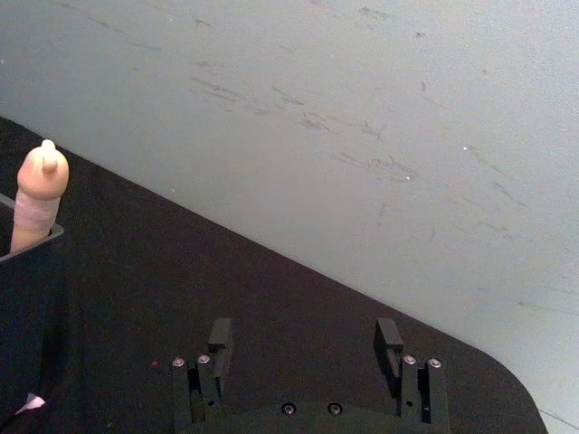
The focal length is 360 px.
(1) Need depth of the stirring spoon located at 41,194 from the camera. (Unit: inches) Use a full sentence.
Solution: Looking through the camera, the stirring spoon located at 41,194 is about 5.7 inches away.
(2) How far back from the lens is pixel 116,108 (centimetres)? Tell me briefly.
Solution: From the lens, pixel 116,108 is about 45.6 centimetres away.
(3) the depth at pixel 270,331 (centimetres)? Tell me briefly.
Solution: The distance from the camera to pixel 270,331 is 34.5 centimetres.
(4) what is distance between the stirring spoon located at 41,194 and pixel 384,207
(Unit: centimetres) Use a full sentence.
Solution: The vector from the stirring spoon located at 41,194 to pixel 384,207 has a length of 33.7 centimetres.
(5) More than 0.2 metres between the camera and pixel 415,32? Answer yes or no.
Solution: Yes
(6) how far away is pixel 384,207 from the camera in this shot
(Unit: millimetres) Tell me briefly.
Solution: The z-distance from the camera to pixel 384,207 is 406 millimetres.
